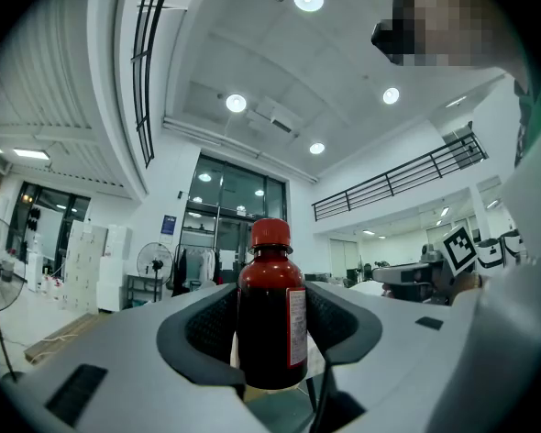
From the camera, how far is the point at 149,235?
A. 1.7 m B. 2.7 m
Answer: B
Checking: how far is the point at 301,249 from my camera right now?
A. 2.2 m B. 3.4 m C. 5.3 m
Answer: C
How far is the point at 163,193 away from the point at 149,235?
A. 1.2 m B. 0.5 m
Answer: A
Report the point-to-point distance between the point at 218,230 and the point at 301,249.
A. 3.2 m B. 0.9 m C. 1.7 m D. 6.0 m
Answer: A
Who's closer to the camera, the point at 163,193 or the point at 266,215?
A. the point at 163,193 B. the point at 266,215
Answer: A
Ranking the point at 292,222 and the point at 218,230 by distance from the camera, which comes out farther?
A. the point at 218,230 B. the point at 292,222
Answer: B
